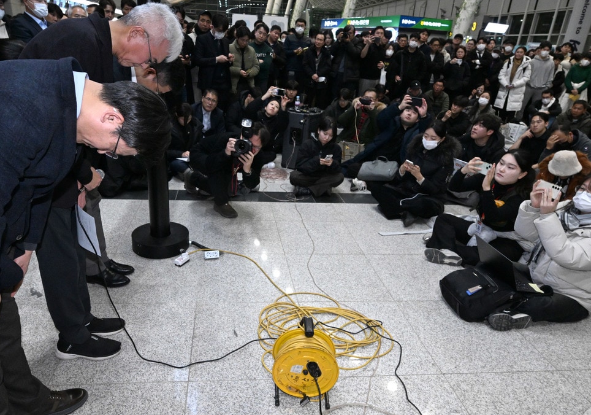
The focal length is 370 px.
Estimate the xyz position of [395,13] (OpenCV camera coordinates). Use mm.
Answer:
(7707, -15525, 30569)

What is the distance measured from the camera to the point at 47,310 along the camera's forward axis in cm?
204

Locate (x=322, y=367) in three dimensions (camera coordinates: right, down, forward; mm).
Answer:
(100, 669, 1616)

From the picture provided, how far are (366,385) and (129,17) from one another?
6.92ft

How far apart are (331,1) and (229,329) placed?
49302 mm

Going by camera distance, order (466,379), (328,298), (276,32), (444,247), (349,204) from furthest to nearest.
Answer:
(276,32) → (349,204) → (444,247) → (328,298) → (466,379)

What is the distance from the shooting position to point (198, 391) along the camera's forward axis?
5.58ft

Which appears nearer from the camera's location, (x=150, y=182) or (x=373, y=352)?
(x=373, y=352)

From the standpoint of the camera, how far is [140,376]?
1.73m

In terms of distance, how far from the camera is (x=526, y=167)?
305 centimetres

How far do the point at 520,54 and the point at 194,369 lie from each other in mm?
7495

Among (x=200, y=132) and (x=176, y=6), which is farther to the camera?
(x=176, y=6)

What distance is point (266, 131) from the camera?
3168 millimetres

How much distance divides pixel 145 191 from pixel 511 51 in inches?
350

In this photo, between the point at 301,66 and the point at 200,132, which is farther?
the point at 301,66

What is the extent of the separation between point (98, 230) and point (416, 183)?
290cm

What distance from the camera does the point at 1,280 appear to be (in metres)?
0.93

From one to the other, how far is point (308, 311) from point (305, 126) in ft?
9.62

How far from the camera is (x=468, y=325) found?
245 cm

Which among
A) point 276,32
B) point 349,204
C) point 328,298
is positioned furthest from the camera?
point 276,32

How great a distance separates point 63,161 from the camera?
0.89 m

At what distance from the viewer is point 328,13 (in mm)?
29334

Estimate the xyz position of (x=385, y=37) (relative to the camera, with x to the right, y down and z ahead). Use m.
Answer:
(1.62, -3.20, 7.14)
